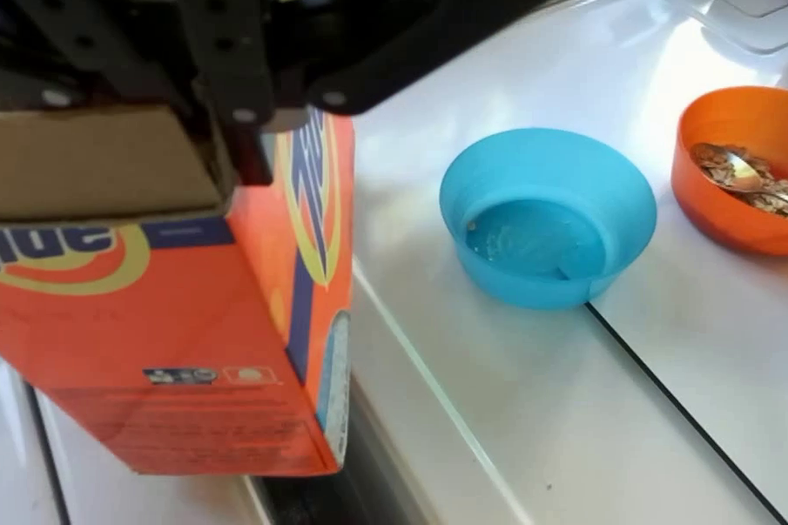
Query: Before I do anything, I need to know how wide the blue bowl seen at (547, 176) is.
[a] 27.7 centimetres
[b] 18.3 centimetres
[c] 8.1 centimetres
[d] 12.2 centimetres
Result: [d] 12.2 centimetres
